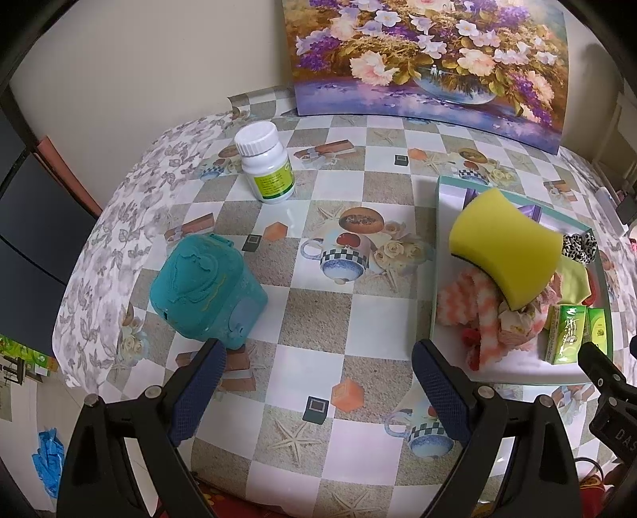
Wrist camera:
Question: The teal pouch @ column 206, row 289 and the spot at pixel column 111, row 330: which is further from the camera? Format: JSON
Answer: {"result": "spot at pixel column 111, row 330"}

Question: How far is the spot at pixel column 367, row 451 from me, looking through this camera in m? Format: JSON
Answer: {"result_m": 0.173}

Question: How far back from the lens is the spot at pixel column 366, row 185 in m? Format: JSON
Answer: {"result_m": 0.306}

